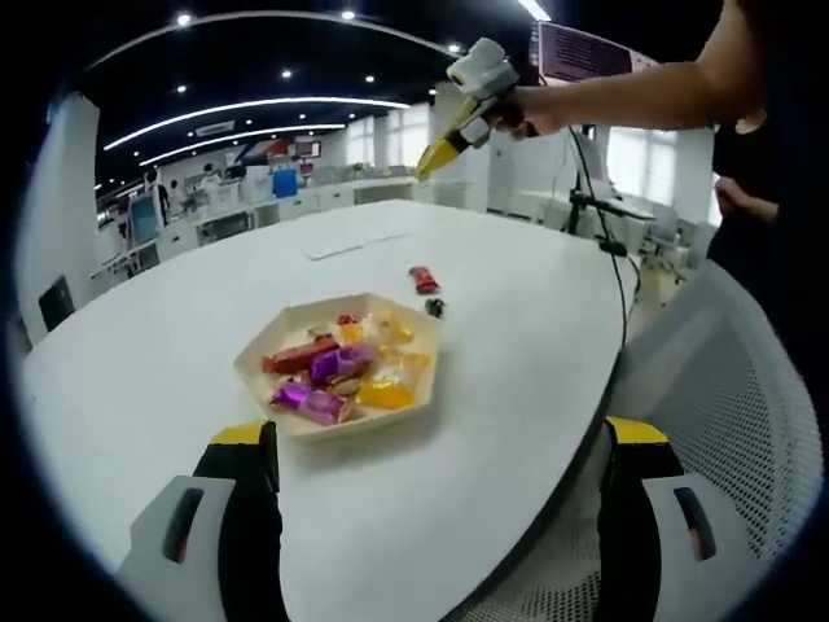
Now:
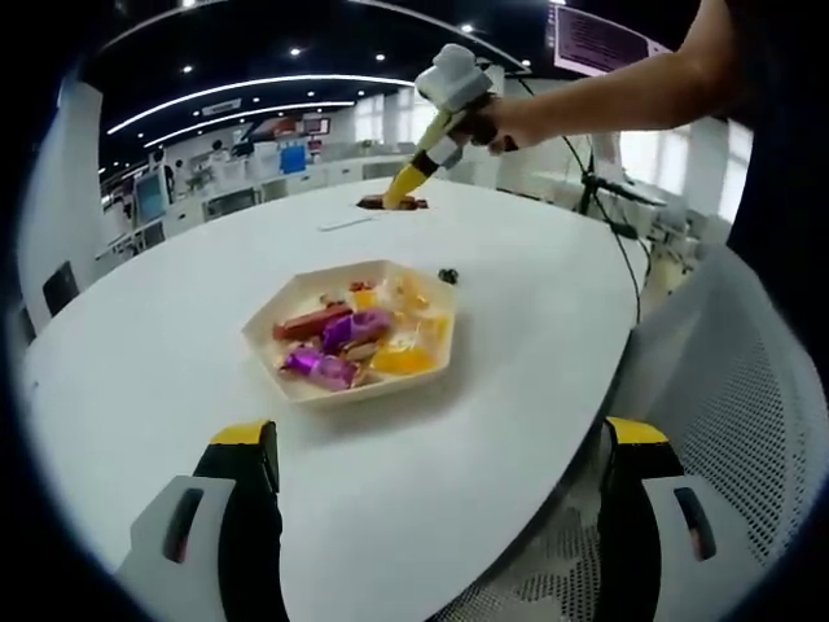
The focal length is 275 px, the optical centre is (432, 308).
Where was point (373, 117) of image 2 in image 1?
[364, 140]
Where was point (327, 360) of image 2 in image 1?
[314, 395]
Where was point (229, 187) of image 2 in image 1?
[223, 210]
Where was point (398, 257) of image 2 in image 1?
[384, 288]
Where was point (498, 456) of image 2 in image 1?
[482, 486]
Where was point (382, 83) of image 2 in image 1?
[373, 105]
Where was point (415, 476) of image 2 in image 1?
[401, 506]
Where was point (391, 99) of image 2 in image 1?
[381, 121]
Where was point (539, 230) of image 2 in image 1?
[527, 253]
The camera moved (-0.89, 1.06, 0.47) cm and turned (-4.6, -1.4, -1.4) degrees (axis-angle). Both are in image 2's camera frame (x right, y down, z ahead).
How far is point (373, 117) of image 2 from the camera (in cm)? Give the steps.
Match in image 1: (364, 140)
Lens distortion: too large to triangulate
Depth by eye ≈ 496.0 cm
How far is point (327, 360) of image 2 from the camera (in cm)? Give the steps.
Match in image 1: (314, 395)
Lens distortion: too large to triangulate
Depth by eye ≈ 20.7 cm
